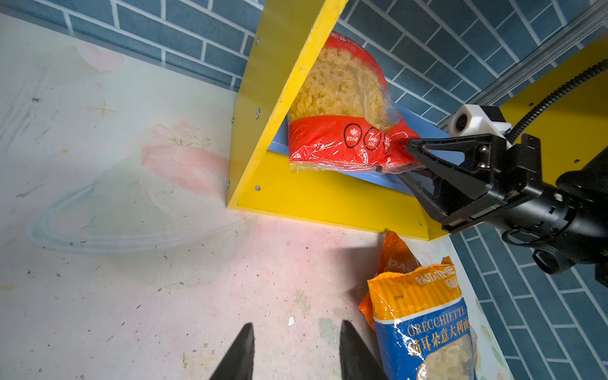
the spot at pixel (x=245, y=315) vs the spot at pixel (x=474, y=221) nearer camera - the spot at pixel (x=474, y=221)
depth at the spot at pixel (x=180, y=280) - 9.9 inches
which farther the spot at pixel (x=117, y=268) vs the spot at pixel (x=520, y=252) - the spot at pixel (x=520, y=252)
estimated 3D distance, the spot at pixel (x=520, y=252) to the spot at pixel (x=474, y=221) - 20.5 inches
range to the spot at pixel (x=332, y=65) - 9.3 inches
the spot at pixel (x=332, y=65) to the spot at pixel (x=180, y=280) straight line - 11.3 inches
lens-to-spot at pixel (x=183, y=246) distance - 10.5 inches
